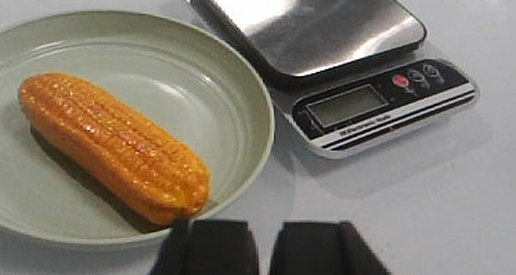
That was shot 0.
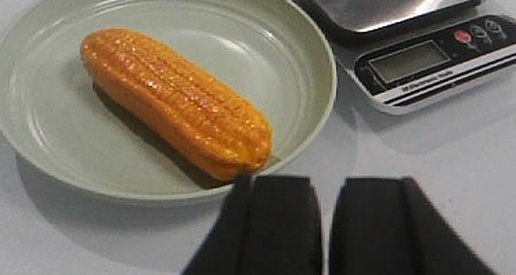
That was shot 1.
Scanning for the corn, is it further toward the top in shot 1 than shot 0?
yes
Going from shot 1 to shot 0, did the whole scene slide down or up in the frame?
down
